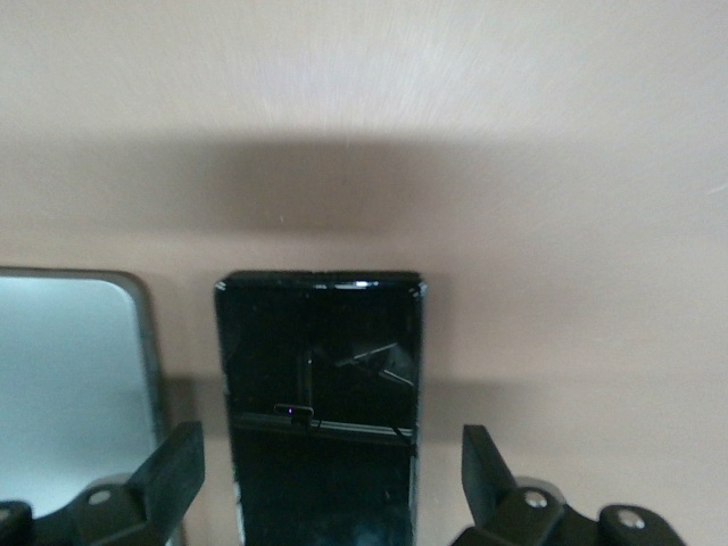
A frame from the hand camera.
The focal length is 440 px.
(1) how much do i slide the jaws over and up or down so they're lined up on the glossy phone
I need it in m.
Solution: Just 0.004m to the left and 0.020m up.
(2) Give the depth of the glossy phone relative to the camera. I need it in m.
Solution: Close to 0.151m.
